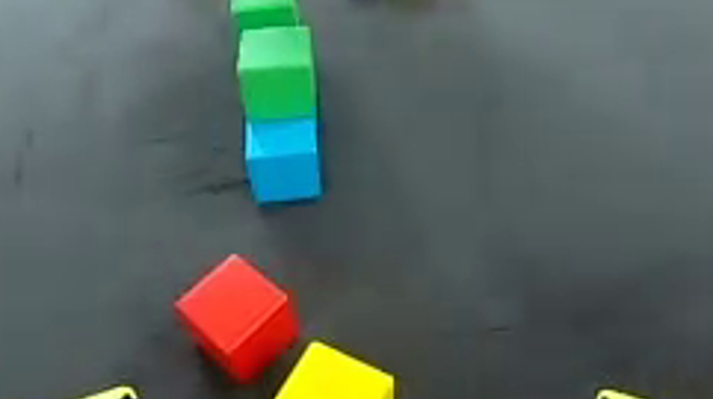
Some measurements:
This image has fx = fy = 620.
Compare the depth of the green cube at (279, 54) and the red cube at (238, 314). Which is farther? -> the green cube
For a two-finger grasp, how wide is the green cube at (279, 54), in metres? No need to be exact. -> 0.03 metres
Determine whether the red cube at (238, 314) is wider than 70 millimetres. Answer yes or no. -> no
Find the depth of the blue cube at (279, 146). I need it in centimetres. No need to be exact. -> 26 centimetres
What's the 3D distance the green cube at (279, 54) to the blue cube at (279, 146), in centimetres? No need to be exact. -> 4 centimetres
